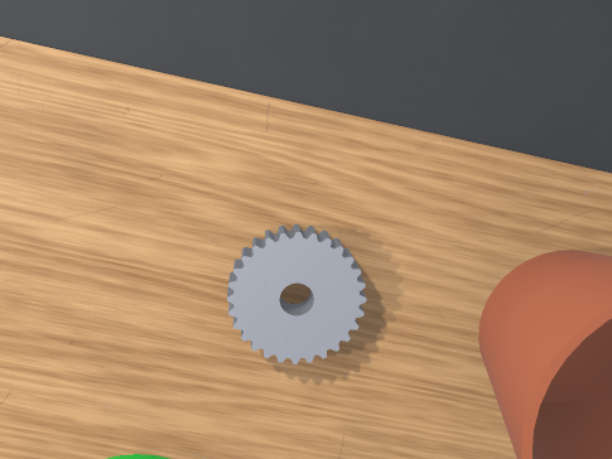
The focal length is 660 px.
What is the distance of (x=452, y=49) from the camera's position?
9.20 inches

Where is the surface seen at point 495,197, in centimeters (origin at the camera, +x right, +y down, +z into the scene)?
(6.9, -1.2, 24.6)

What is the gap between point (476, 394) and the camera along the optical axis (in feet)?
0.866

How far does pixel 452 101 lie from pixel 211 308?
0.116 m

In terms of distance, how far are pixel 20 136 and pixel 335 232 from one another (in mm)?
117

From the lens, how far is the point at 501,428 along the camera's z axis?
268 mm

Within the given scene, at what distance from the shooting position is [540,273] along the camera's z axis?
0.757 ft

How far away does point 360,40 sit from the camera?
23.0 centimetres

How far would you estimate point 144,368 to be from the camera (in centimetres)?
25.1

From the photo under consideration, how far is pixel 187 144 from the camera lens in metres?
0.233

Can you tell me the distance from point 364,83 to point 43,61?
0.365ft

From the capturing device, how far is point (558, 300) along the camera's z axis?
0.201m

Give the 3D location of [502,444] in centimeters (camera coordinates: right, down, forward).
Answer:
(7.9, 8.6, 27.0)

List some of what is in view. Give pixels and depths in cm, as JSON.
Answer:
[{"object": "gear", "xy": [304, 318], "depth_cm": 23.8}, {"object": "cup", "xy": [596, 390], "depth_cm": 26.3}]
